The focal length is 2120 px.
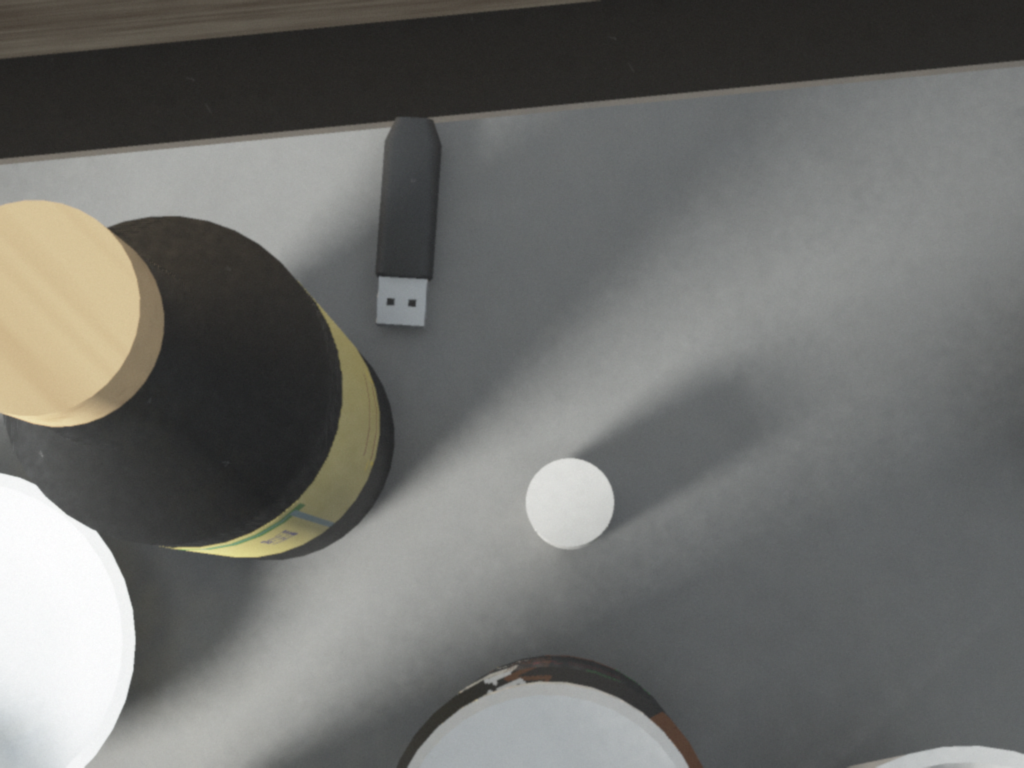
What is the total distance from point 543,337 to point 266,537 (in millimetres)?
120

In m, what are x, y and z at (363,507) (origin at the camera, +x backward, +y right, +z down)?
(-0.502, -0.035, 0.029)

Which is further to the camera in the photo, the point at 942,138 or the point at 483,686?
the point at 942,138

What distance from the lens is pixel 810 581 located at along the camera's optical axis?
0.51 m

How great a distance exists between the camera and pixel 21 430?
366 millimetres

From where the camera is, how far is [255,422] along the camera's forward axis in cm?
36.1

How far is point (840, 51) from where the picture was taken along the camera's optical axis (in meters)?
1.21

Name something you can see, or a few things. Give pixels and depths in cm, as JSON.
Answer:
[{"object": "cap", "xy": [570, 503], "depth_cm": 48.9}, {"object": "bottle", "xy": [183, 386], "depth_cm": 33.0}]

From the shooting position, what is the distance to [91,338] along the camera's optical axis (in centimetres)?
29.0

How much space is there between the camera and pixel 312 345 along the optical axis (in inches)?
14.90

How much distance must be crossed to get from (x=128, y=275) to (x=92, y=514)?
9.3cm

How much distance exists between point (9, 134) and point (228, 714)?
2.531 ft

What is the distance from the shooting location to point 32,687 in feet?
1.68

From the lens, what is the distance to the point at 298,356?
372mm

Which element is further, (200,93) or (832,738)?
(200,93)

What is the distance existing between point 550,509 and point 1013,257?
0.13 m

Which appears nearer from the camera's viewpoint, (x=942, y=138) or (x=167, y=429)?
(x=167, y=429)

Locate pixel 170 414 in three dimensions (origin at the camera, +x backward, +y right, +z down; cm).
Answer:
(-33.3, -5.4, 0.5)
